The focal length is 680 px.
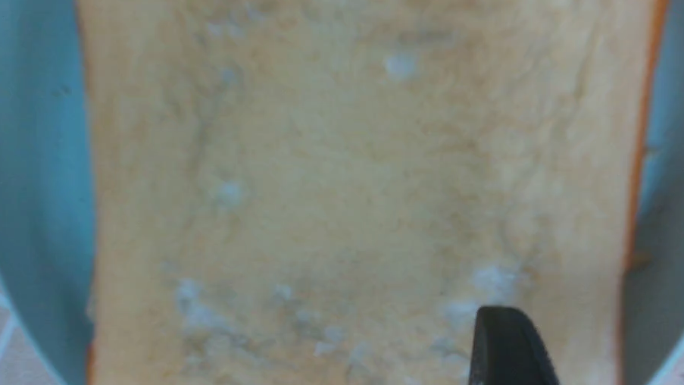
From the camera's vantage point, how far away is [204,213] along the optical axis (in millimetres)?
148

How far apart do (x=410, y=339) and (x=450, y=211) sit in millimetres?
28

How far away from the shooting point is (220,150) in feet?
0.478

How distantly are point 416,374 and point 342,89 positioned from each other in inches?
2.42

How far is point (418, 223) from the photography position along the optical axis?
0.142 meters

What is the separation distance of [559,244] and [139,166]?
90mm

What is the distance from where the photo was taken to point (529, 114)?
0.138 metres

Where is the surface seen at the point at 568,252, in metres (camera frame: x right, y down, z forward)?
(0.046, 0.012, 0.140)

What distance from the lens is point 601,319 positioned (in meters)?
0.140

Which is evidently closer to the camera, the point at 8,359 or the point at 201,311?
the point at 201,311

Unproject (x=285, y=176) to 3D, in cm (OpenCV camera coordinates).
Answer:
(-1.2, -0.3, 14.5)

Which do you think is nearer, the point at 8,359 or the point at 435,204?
the point at 435,204

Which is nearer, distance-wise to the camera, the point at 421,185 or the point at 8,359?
the point at 421,185

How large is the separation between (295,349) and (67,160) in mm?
89

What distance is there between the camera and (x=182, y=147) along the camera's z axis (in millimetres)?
147

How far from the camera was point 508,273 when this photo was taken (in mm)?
141

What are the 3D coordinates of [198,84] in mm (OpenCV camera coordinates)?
(-30, -23, 145)

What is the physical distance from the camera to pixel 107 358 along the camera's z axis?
152mm

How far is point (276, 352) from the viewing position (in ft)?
0.486

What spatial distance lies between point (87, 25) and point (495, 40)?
0.281 ft

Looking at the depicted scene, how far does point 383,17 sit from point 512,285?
0.061 meters
